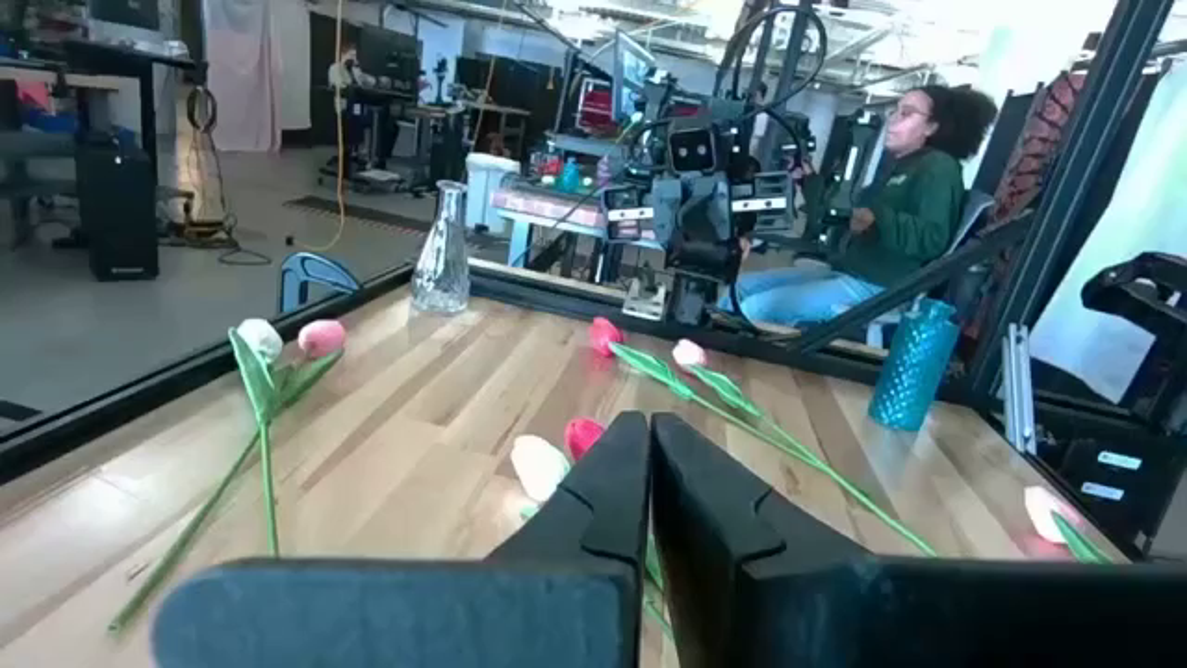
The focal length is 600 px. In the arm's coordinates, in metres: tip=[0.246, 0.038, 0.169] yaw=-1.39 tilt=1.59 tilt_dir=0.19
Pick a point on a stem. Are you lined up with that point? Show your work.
Stem: at (178, 548)
Where the gripper would land if lowered vertically: below the image
Error right in the image ≈ -0.198 m
Error up in the image ≈ 0.155 m
Image right, in the arm's axes = (cos(yaw), sin(yaw)) = (cos(-1.39), sin(-1.39)) = (0.180, -0.984)
Image up, in the arm's axes = (-sin(yaw), cos(yaw)) = (0.984, 0.180)
Move = error right × image right + error up × image up = -0.198 × (0.180, -0.984) + 0.155 × (0.984, 0.180) = (0.117, 0.223) m
Target = tip + move = (0.246, 0.038) + (0.117, 0.223) = (0.363, 0.261) m
Length of the move = √(0.117² + 0.223²) = 0.252 m
Lined up (within 0.02 m)? 0.252 ≥ 0.02, so no
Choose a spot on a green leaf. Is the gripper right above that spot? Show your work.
Green leaf: at (253, 368)
Where the gripper would land if lowered vertically: below the image
Error right in the image ≈ -0.234 m
Error up in the image ≈ 0.294 m
Image right, in the arm's axes = (cos(yaw), sin(yaw)) = (cos(-1.39), sin(-1.39)) = (0.180, -0.984)
Image up, in the arm's axes = (-sin(yaw), cos(yaw)) = (0.984, 0.180)
Move = error right × image right + error up × image up = -0.234 × (0.180, -0.984) + 0.294 × (0.984, 0.180) = (0.247, 0.283) m
Target = tip + move = (0.246, 0.038) + (0.247, 0.283) = (0.493, 0.321) m
Length of the move = √(0.247² + 0.283²) = 0.376 m
Lined up (within 0.02 m)? 0.376 ≥ 0.02, so no
